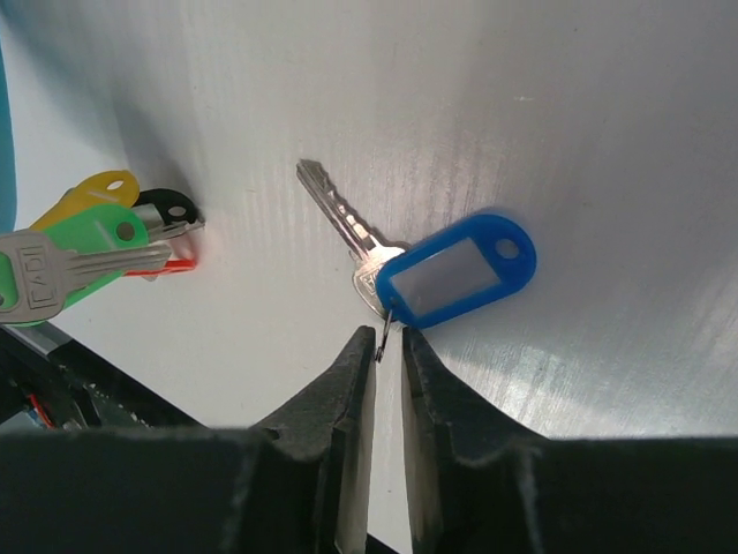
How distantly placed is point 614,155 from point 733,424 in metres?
0.07

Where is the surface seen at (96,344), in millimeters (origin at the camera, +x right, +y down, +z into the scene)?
(-165, 41, 307)

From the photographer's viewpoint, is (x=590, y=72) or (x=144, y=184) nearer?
(x=590, y=72)

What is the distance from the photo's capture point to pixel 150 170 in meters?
0.19

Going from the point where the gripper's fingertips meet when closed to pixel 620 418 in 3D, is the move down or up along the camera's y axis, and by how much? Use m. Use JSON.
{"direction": "down", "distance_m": 0.019}

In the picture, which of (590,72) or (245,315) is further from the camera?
(245,315)

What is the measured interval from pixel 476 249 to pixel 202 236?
0.365ft

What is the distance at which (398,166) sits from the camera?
12.5 centimetres

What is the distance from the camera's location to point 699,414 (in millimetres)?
112

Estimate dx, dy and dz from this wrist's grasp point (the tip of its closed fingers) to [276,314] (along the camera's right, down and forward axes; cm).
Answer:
(-4.0, -0.3, 3.7)

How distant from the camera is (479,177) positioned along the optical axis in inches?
4.50

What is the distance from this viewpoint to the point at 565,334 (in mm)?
121

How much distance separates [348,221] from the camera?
142 millimetres

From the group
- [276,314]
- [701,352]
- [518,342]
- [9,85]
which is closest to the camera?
[701,352]

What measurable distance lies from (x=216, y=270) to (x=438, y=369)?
11.8 cm

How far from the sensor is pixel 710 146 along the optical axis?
0.281ft

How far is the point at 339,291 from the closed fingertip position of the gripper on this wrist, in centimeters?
2.2

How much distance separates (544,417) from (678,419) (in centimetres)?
3.4

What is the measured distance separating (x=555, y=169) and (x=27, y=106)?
220 millimetres

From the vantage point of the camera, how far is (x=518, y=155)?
0.11m

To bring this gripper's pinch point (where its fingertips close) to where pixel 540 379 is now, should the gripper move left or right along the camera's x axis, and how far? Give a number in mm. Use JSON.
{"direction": "right", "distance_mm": 41}

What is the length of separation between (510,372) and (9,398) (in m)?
0.40

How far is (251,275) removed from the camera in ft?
0.60

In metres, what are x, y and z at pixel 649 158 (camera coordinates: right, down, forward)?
(0.054, -0.023, 0.092)

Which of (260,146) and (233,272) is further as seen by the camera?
(233,272)

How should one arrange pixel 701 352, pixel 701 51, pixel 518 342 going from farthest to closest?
1. pixel 518 342
2. pixel 701 352
3. pixel 701 51

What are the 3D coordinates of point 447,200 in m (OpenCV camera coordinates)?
(0.020, -0.019, 0.122)
